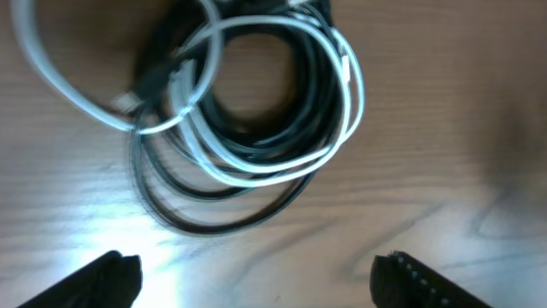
> How far do you reckon the point at (261,158) is from the point at (411,49) (metres)?
Best guess: 0.138 metres.
> Give the depth of the point at (392,243) relative to the camera. Give it in metres.
The point at (392,243) sits about 0.275 metres away.
> What's the depth to the point at (261,158) (metres)?
The point at (261,158) sits about 0.195 metres away.
> Tell me the distance from the camera to the point at (411,49). Give it in metres.
Close to 0.240 metres.
> How far back from the lens is the point at (477,55) (metres)?
0.267 metres or so.
> Find the real distance, not the image one, between the point at (477,55) and the point at (471,72). Give it in metres.
Around 0.014 metres.
> Find the depth of the point at (471,72). Give it in metres.
Close to 0.269 metres.
